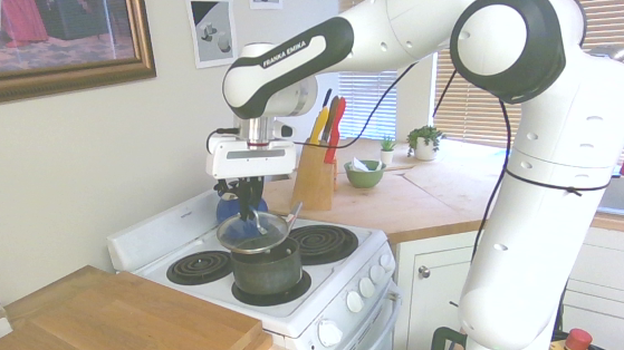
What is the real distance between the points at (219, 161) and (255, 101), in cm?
17.8
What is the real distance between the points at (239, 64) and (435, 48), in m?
0.30
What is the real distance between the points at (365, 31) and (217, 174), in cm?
38.9
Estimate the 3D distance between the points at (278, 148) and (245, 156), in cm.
8.1
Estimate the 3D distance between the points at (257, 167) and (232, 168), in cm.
5.7
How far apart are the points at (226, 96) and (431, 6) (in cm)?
34.3
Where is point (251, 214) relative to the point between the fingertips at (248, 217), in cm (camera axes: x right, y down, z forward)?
0.8, -0.7, -0.9
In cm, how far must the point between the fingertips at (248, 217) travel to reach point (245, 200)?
4.8
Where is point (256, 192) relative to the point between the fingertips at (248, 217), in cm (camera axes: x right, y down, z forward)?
1.7, -5.4, -2.4
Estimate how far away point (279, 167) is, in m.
0.96
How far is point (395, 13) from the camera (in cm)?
58.5
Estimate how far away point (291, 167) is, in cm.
97.3
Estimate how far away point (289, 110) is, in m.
0.80
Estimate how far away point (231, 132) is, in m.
0.89
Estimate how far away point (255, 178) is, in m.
0.94
